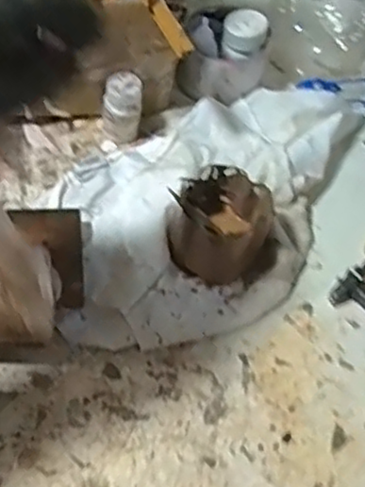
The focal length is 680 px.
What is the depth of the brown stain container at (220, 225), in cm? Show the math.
Endpoints: (220, 164), (220, 285)
Actual size ~ 9.3 cm
Size in pixels = 285 - 164 = 121 px
Distance from the camera = focal length * actual size / size in pixels = 680 * 9.3 / 121 = 52.3 cm
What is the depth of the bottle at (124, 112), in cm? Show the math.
Endpoints: (125, 71), (119, 144)
Actual size ~ 6.6 cm
Size in pixels = sqrt((125 - 119)**2 + (144 - 71)**2) = 73 px
Distance from the camera = focal length * actual size / size in pixels = 680 * 6.6 / 73 = 61.5 cm
